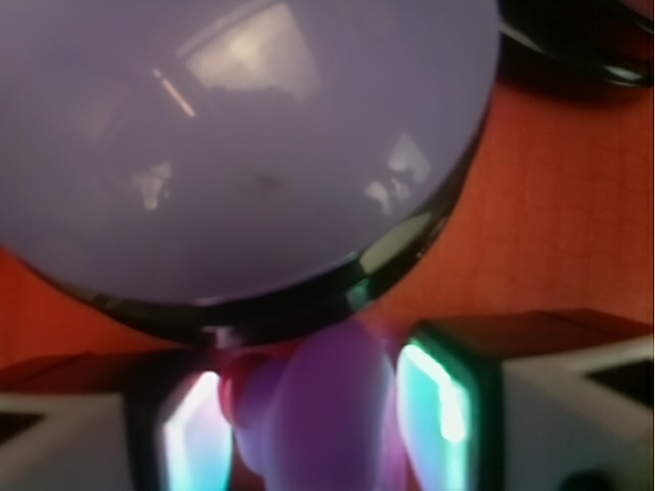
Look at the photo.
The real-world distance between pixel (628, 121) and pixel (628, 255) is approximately 35 millimeters.
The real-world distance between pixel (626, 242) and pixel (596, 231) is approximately 9 millimeters.
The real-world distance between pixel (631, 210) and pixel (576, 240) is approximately 19 millimeters.
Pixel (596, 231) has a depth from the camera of 74 millimeters.
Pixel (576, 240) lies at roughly 74 millimeters from the camera.
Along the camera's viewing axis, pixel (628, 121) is 77 millimeters out.
